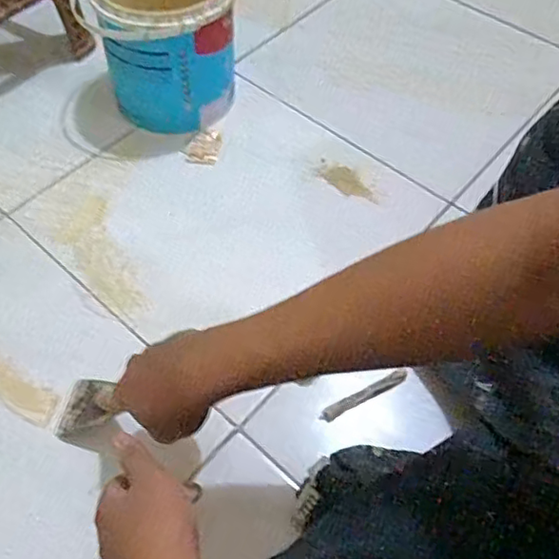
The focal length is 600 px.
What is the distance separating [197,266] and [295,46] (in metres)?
0.44

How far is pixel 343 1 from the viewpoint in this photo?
0.98 m

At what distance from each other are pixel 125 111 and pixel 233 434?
47.8 centimetres

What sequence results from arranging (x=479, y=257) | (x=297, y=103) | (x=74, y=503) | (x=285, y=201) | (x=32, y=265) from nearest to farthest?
(x=479, y=257)
(x=74, y=503)
(x=32, y=265)
(x=285, y=201)
(x=297, y=103)

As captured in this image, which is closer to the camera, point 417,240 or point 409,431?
point 417,240

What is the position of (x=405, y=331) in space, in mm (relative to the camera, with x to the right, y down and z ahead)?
(85, 35, 408)

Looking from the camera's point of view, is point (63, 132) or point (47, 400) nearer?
point (47, 400)

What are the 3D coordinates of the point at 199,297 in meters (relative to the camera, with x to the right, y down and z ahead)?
(-0.094, 0.020, 0.692)

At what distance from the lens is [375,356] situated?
412 millimetres

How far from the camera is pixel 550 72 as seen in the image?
0.95 meters

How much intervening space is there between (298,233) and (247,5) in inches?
31.51

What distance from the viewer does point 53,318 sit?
66.3 centimetres

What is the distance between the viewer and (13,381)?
2.031ft

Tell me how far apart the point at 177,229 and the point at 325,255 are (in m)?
0.19

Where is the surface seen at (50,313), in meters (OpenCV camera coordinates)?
(-0.259, 0.038, 0.666)

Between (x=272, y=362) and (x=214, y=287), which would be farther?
(x=214, y=287)

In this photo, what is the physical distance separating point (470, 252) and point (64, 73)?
2.354ft

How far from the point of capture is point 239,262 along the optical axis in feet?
2.39

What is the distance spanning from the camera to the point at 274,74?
0.91 meters

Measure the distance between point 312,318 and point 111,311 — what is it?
0.33 m

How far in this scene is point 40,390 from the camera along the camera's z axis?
2.018ft

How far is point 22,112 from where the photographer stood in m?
0.83

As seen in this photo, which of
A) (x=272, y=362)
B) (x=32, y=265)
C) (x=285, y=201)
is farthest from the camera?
(x=285, y=201)
